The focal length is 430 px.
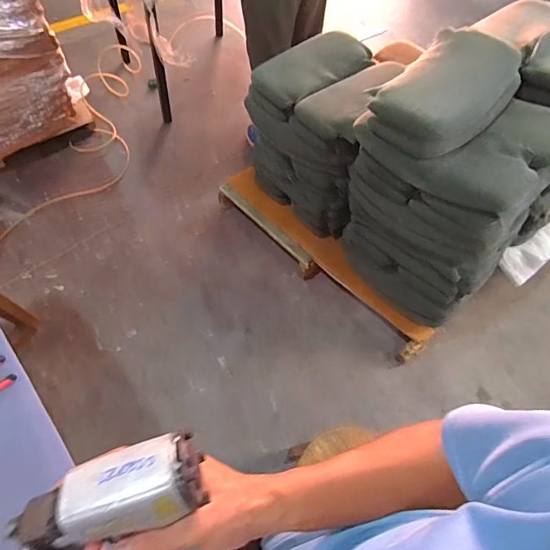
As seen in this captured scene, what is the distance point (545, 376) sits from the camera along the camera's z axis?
1562 mm

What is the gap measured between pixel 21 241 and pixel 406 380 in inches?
64.16

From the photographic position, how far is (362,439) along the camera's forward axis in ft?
3.211

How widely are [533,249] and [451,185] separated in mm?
876

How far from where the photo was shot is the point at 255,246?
178.9 cm

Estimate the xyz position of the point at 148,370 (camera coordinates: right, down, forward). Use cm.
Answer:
(-44.4, 33.0, 149.5)

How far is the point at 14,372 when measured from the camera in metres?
0.715

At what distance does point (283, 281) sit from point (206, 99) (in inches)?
49.47

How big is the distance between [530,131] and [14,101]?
1890 millimetres

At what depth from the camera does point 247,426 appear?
4.678ft

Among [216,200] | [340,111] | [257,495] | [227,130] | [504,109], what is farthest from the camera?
[227,130]

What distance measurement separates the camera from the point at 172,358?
4.980 feet

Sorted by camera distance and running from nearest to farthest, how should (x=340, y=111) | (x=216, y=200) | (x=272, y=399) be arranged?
1. (x=340, y=111)
2. (x=272, y=399)
3. (x=216, y=200)

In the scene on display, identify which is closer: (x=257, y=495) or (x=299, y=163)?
(x=257, y=495)

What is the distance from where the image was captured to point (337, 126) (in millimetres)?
1225

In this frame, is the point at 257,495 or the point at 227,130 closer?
the point at 257,495

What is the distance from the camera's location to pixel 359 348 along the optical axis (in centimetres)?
161.3

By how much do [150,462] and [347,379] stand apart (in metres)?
1.303

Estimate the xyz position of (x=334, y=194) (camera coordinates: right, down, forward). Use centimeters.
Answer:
(20.0, -27.5, 145.0)

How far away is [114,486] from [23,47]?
1.905 meters

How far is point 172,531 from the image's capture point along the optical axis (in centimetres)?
29.9

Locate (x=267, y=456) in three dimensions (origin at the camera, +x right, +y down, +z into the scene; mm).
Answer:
(-26, 566, 1374)
